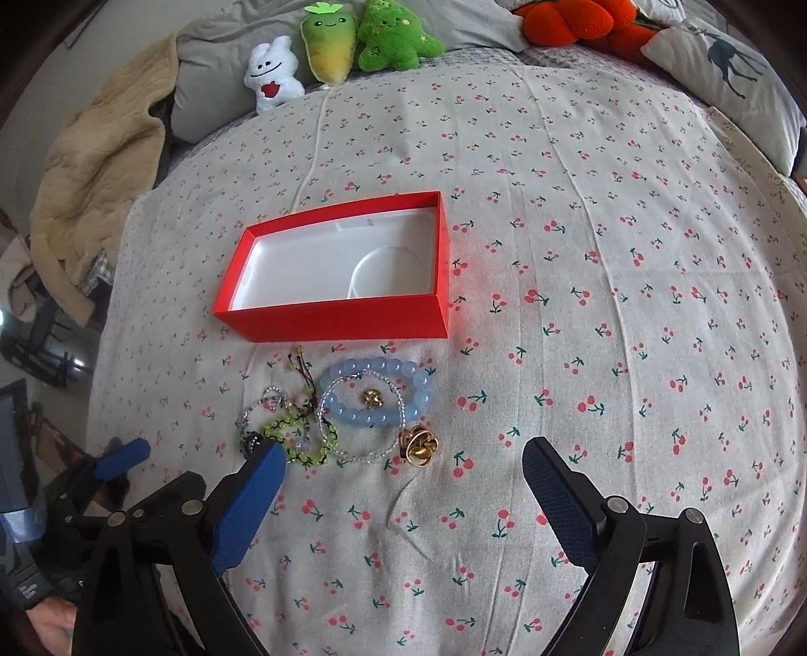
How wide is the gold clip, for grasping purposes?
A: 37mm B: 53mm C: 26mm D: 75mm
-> C
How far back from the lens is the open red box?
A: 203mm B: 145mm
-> A
